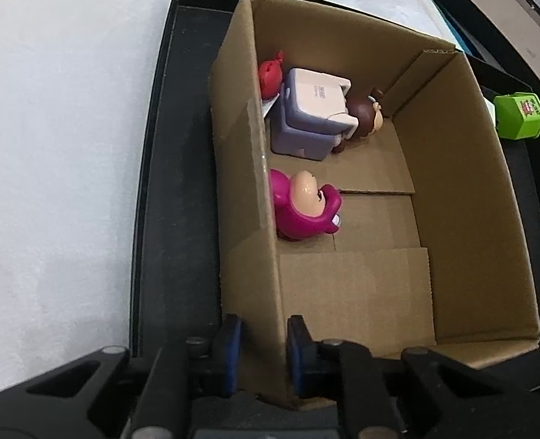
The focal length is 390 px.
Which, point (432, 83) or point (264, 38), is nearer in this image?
point (264, 38)

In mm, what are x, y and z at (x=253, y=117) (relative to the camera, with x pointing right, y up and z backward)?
(-7, 44, -161)

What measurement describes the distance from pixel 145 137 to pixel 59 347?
13.3cm

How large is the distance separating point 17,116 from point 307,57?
19.8 cm

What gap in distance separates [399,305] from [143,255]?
167 mm

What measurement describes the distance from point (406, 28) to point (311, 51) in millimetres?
62

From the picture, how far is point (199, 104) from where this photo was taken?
264 millimetres

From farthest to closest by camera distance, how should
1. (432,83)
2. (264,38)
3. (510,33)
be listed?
(510,33) → (432,83) → (264,38)

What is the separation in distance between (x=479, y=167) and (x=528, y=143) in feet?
0.840

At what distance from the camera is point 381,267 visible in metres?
0.246

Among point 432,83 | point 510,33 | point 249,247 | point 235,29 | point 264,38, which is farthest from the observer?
point 510,33

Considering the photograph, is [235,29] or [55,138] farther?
[55,138]

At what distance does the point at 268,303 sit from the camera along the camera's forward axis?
0.137 m

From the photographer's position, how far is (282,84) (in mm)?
241

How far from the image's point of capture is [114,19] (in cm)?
26.2

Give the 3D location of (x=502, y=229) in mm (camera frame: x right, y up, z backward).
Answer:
(138, -5, -198)

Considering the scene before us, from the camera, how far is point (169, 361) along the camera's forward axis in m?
0.087

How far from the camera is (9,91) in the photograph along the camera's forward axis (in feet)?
0.712

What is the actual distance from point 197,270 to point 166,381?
6.04 inches

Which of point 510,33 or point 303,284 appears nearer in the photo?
point 303,284

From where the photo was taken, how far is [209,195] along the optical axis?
245mm

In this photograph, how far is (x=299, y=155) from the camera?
0.842 feet

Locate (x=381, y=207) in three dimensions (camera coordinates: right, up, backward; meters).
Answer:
(0.080, 0.009, -0.269)
